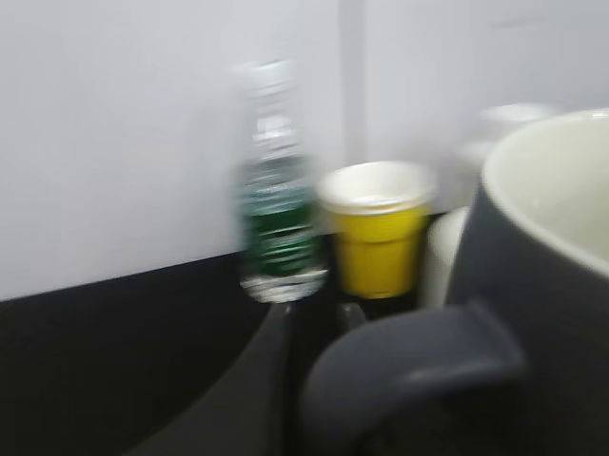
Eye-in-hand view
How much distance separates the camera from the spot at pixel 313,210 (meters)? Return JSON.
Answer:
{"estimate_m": 0.336}
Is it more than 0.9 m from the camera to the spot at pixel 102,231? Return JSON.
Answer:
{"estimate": false}
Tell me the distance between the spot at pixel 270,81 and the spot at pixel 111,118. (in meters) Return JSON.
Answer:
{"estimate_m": 0.137}
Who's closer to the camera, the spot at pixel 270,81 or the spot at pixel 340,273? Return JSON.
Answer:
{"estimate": "spot at pixel 270,81"}
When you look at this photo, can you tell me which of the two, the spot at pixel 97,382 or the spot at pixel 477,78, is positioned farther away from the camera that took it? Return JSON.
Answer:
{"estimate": "spot at pixel 477,78"}
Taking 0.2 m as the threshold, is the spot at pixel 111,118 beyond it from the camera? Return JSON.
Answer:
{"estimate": true}
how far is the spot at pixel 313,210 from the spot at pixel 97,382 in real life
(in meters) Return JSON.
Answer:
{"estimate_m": 0.180}
